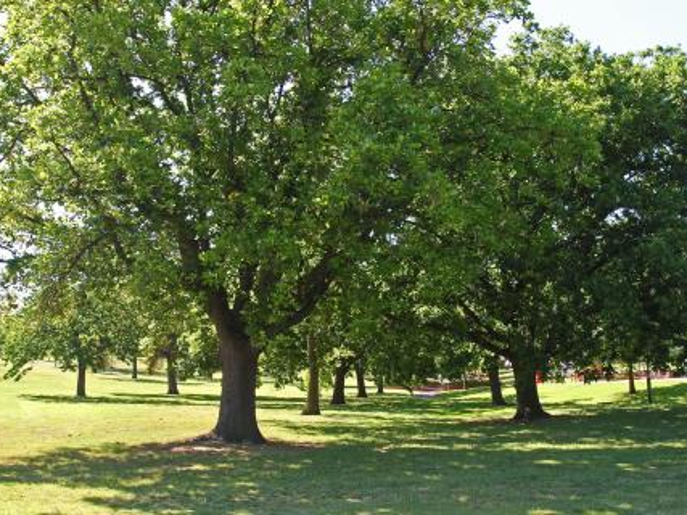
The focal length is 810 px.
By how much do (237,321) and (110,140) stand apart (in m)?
6.82

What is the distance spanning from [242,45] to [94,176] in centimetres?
504

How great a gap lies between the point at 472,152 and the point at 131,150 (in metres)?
9.17

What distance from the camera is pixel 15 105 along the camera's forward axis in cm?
2269

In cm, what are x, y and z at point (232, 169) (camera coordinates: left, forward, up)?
(288, 2122, 228)

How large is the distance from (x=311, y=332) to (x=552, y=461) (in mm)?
17775

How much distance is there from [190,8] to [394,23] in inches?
221

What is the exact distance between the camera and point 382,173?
18.1m

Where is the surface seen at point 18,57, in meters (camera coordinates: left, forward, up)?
(8.60, 22.00, 5.32)

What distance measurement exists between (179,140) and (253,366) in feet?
25.6

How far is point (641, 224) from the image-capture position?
2748 cm

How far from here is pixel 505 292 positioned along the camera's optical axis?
100 ft

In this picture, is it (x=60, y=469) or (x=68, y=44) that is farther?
(x=68, y=44)

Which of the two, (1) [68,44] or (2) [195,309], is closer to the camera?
(1) [68,44]

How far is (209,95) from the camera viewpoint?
69.8 feet

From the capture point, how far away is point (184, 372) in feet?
200

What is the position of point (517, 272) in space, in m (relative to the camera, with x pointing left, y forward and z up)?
(-6.45, 29.57, -0.57)

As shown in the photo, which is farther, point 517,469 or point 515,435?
point 515,435

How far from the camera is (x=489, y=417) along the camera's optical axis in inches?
1415

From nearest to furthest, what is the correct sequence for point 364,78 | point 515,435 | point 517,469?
1. point 517,469
2. point 364,78
3. point 515,435

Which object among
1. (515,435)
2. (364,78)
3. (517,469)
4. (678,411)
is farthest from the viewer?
(678,411)

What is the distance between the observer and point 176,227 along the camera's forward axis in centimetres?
2168

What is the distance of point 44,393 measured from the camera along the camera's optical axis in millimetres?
56508
